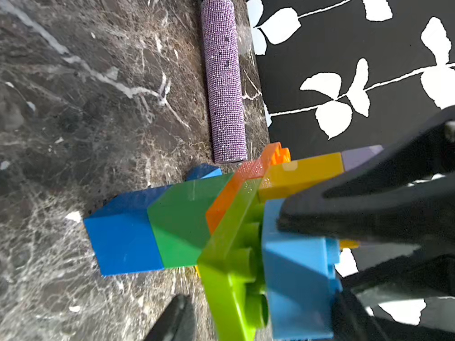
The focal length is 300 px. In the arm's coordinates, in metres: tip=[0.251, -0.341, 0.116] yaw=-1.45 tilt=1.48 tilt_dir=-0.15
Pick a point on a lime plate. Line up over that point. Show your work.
Lime plate: at (232, 291)
Going straight down, the gripper lands at: (258, 303)
Gap right in the image ≈ -0.009 m
Gap up in the image ≈ 0.001 m
Image right, in the arm's axes = (cos(yaw), sin(yaw)) = (cos(-1.45), sin(-1.45)) = (0.121, -0.993)
Image up, in the arm's axes = (-sin(yaw), cos(yaw)) = (0.993, 0.121)
Move = gap right × image right + gap up × image up = -0.009 × (0.121, -0.993) + 0.001 × (0.993, 0.121) = (0.000, 0.009) m
Target = tip + move = (0.251, -0.341) + (0.000, 0.009) = (0.251, -0.332) m
Length of the move = √(0.000² + 0.009²) = 0.009 m
Already lined up (within 0.02 m)? 0.009 < 0.02, so yes
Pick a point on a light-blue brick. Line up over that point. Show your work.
Light-blue brick: at (298, 287)
Going straight down, the gripper lands at: (258, 303)
Gap right in the image ≈ -0.003 m
Gap up in the image ≈ 0.002 m
Image right, in the arm's axes = (cos(yaw), sin(yaw)) = (cos(-1.45), sin(-1.45)) = (0.121, -0.993)
Image up, in the arm's axes = (-sin(yaw), cos(yaw)) = (0.993, 0.121)
Move = gap right × image right + gap up × image up = -0.003 × (0.121, -0.993) + 0.002 × (0.993, 0.121) = (0.002, 0.003) m
Target = tip + move = (0.251, -0.341) + (0.002, 0.003) = (0.253, -0.338) m
Length of the move = √(0.002² + 0.003²) = 0.004 m
Already lined up (within 0.02 m)? 0.004 < 0.02, so yes
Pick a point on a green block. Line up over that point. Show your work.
Green block: at (189, 231)
Going straight down, the gripper lands at: (258, 303)
Gap right in the image ≈ 0.020 m, after correcting for the viewing angle (in raw pixels, the point is left of the landing spot)
Gap up in the image ≈ 0.043 m
Image right, in the arm's axes = (cos(yaw), sin(yaw)) = (cos(-1.45), sin(-1.45)) = (0.121, -0.993)
Image up, in the arm's axes = (-sin(yaw), cos(yaw)) = (0.993, 0.121)
Move = gap right × image right + gap up × image up = 0.020 × (0.121, -0.993) + 0.043 × (0.993, 0.121) = (0.045, -0.015) m
Target = tip + move = (0.251, -0.341) + (0.045, -0.015) = (0.296, -0.356) m
Length of the move = √(0.045² + (-0.015)²) = 0.047 m
Already lined up (within 0.02 m)? 0.047 ≥ 0.02, so no
